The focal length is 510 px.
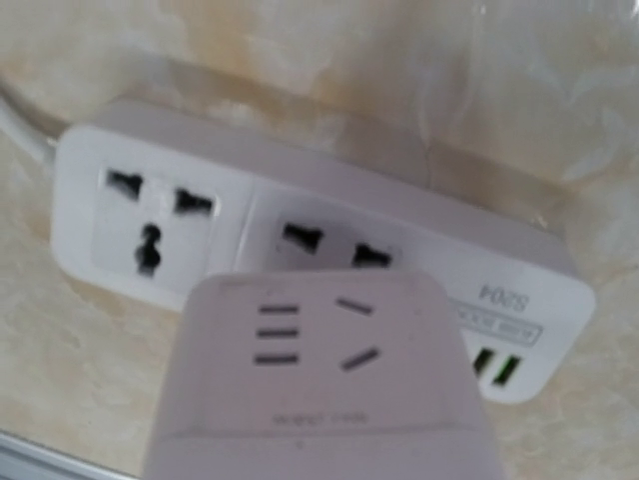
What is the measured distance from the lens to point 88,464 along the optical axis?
0.235 metres

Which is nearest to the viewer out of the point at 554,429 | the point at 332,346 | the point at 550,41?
the point at 332,346

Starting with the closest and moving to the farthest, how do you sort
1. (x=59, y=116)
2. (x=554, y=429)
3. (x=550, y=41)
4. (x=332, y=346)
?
(x=332, y=346)
(x=550, y=41)
(x=59, y=116)
(x=554, y=429)

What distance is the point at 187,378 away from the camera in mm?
79

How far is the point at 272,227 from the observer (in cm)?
13.2

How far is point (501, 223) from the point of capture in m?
0.149

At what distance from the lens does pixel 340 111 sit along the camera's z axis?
0.483 feet

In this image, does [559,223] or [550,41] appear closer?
[550,41]

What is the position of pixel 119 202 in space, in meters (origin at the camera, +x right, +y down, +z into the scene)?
(-0.052, -0.010, 0.132)

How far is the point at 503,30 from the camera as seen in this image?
0.435ft

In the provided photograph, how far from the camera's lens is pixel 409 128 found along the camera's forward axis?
0.485 ft

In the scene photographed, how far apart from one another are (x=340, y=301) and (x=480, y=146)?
7.9 centimetres

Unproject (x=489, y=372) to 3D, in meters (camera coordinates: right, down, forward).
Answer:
(0.054, 0.040, 0.149)

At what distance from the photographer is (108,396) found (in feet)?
0.687

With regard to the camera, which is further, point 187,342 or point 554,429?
point 554,429

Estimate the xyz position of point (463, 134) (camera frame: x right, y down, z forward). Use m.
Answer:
(0.045, -0.032, 0.147)

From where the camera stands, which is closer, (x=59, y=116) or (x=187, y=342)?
(x=187, y=342)

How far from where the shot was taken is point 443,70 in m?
0.139

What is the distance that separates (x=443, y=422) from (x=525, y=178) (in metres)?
0.102

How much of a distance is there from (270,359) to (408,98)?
3.65 inches

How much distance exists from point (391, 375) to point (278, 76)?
9.6 cm

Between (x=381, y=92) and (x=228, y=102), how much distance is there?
0.046m
